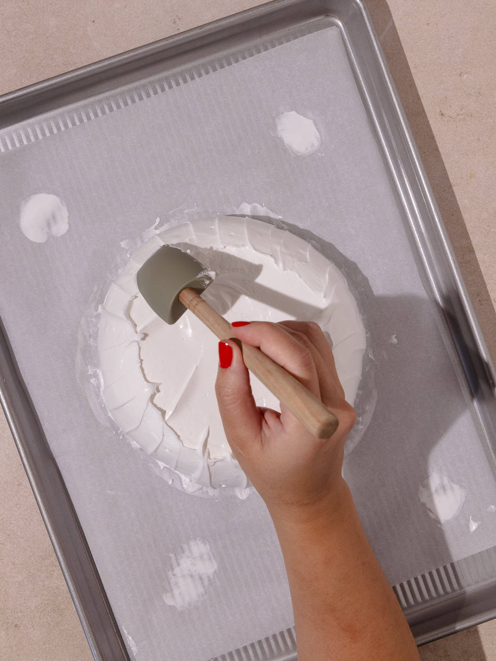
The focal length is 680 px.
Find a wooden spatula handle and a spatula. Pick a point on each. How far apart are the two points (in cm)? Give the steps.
Wooden spatula handle: pixel (269, 373), depth ≈ 37.6 cm
Spatula: pixel (184, 291), depth ≈ 45.1 cm
Offset across the image ≈ 7.3 cm
Depth offset = 45.1 - 37.6 = 7.5 cm
Distance = √(offset across the image² + depth offset²) = √(7.3² + 7.5²) = 10.5 cm
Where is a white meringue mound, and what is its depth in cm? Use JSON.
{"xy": [189, 351], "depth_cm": 50.0}
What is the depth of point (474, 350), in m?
0.56
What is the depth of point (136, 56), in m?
0.56
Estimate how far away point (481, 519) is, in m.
0.56
